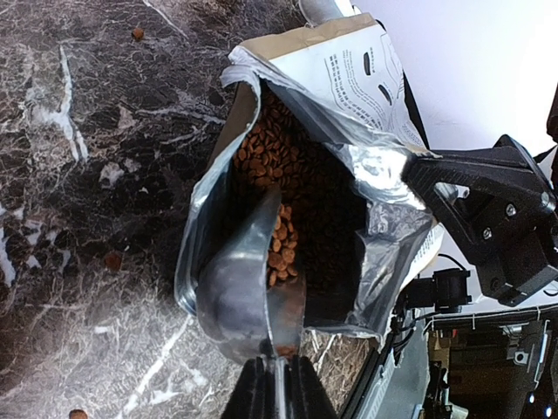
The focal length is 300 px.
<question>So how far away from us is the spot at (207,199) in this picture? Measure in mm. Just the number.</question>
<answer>128</answer>
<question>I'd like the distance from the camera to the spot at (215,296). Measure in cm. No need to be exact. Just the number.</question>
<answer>10</answer>
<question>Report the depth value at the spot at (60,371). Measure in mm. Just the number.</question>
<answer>104</answer>
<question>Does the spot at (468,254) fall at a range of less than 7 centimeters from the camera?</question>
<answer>no</answer>
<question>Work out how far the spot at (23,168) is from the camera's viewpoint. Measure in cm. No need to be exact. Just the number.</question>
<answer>11</answer>
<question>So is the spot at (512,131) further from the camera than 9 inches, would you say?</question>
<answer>yes</answer>
